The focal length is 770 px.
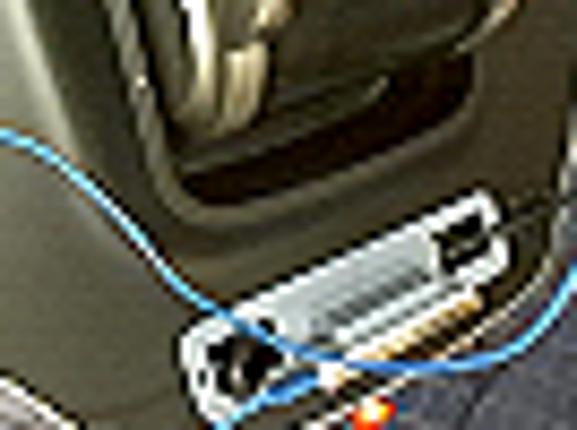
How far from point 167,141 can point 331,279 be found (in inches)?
4.92

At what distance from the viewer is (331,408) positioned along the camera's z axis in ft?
1.42

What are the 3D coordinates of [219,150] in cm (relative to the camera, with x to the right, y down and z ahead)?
(-3.9, -3.6, 42.7)

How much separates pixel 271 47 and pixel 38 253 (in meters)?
0.14

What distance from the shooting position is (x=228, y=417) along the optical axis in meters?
0.38

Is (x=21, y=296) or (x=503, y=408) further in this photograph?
(x=503, y=408)

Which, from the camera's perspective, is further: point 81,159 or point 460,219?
point 460,219

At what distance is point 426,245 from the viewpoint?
460mm

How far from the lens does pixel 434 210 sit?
0.46m

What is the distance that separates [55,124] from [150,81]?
0.05m

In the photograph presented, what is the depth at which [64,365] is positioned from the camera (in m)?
0.36

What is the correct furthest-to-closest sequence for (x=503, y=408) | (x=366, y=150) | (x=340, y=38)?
(x=503, y=408), (x=366, y=150), (x=340, y=38)

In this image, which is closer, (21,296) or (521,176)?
(21,296)

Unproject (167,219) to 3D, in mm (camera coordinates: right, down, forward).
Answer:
(-59, 2, 372)

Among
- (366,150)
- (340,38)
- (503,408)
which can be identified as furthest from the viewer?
(503,408)

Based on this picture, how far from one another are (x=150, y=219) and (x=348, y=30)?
0.13 metres

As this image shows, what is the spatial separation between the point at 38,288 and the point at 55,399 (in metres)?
0.05

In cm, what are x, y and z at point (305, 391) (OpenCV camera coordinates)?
(0.8, 8.8, 39.7)

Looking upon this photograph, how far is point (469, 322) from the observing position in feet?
1.59

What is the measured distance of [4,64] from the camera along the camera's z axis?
0.33 metres

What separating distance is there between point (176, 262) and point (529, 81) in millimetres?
259

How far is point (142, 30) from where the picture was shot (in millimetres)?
334

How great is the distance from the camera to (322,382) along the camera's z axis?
0.40 metres
